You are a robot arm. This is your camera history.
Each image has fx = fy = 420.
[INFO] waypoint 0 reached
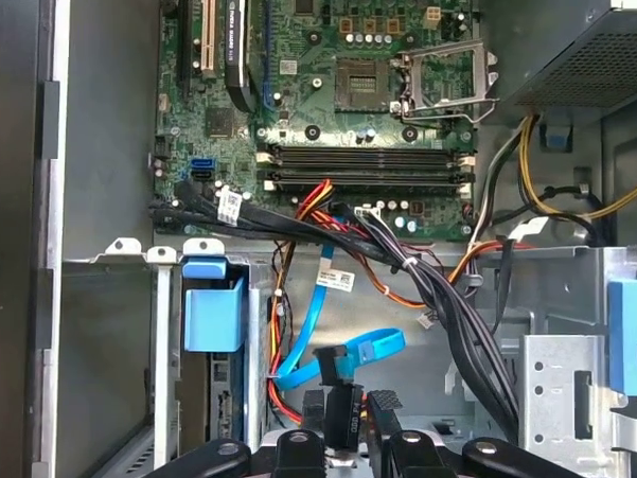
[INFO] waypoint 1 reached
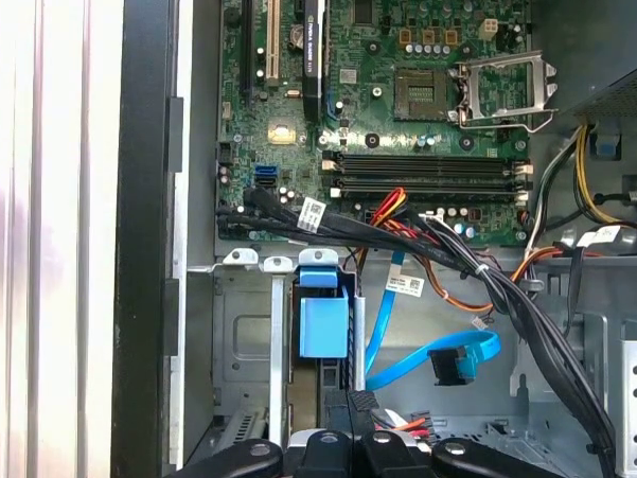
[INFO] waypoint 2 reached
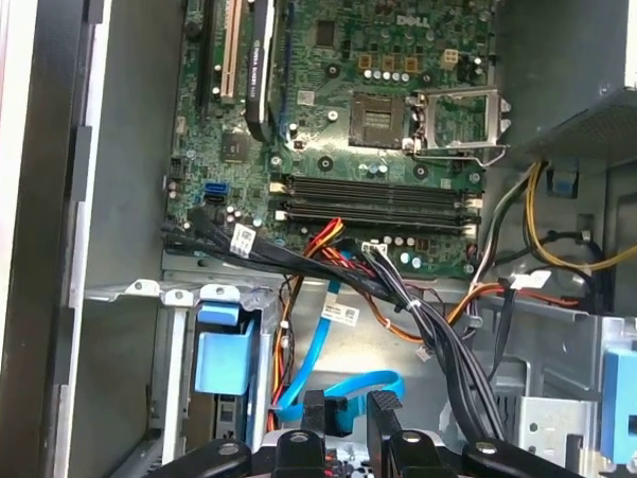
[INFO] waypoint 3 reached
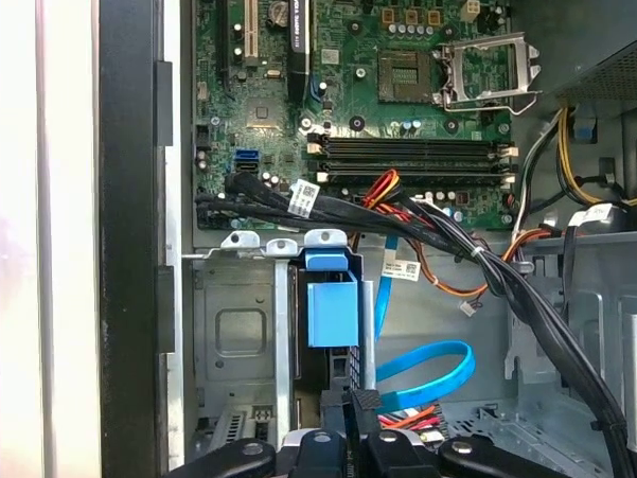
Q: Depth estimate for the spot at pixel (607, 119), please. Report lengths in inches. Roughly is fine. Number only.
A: 14
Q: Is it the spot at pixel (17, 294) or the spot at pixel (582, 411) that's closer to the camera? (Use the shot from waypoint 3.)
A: spot at pixel (582, 411)
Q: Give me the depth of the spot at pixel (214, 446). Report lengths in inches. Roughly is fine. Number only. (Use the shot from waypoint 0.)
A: 4
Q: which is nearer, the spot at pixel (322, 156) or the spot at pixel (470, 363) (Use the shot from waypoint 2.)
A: spot at pixel (470, 363)
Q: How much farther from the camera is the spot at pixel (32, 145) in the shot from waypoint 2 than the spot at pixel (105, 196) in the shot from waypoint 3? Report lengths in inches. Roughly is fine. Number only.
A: 1
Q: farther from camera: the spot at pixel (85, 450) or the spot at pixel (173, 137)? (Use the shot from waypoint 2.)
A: spot at pixel (173, 137)
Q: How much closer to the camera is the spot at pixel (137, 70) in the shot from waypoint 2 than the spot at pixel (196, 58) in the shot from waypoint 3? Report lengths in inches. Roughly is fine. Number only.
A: 2
